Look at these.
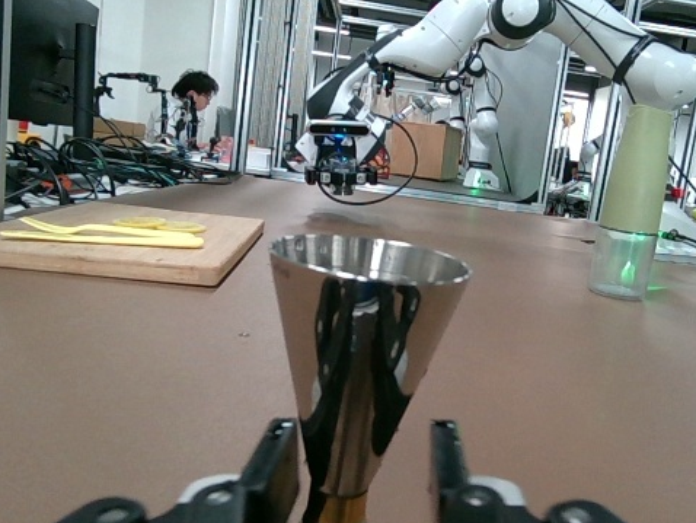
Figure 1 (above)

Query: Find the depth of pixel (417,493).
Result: roughly 23.5 cm
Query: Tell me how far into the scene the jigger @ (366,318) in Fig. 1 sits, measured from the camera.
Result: roughly 10.9 cm
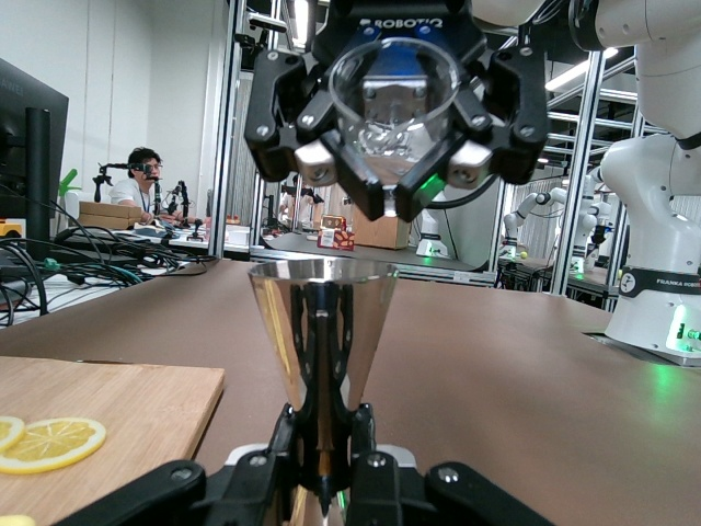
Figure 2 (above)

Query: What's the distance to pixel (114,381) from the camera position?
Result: roughly 35.9 cm
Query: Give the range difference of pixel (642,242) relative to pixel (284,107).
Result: roughly 51.2 cm
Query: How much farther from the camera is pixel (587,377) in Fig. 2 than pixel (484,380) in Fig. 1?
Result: 22.1 cm
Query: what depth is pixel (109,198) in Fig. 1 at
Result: roughly 97.1 cm
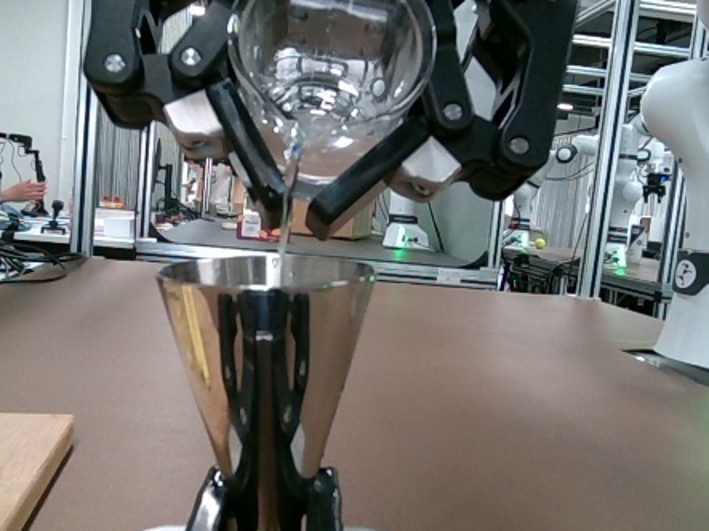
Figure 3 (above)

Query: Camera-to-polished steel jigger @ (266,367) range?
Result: roughly 11.1 cm
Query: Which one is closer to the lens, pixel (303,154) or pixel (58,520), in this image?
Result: pixel (303,154)
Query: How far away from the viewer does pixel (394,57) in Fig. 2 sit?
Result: roughly 22.1 cm
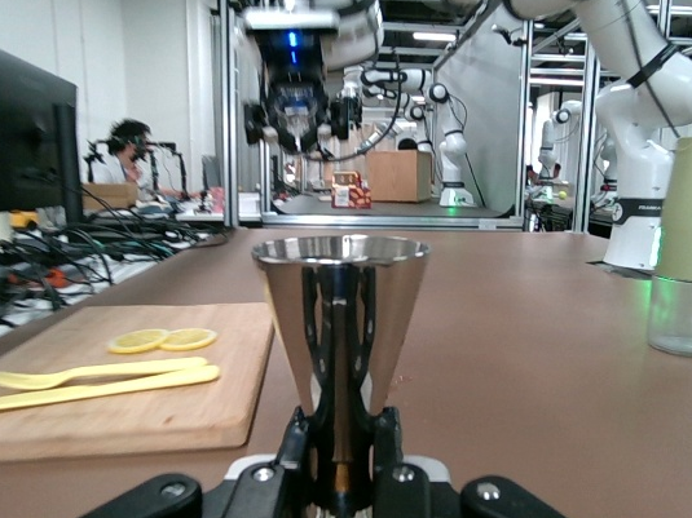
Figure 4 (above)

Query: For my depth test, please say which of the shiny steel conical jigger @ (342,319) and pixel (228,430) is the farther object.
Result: pixel (228,430)
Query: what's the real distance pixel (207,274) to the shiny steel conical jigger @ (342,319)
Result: roughly 85.7 cm
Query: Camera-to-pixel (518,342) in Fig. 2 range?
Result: roughly 74.1 cm
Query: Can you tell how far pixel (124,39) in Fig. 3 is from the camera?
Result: roughly 19.9 cm
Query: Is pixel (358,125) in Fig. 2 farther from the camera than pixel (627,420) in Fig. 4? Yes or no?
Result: no
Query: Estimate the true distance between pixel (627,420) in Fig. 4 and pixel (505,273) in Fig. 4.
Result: roughly 60.1 cm
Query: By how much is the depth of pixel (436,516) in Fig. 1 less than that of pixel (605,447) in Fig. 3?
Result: 36.2 cm
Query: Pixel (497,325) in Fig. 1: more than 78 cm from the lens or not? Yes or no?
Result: no
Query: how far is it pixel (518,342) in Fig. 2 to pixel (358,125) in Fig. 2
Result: roughly 63.3 cm
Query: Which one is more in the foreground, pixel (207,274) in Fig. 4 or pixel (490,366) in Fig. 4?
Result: pixel (490,366) in Fig. 4
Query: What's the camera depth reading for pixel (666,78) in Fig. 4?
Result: roughly 70.9 cm
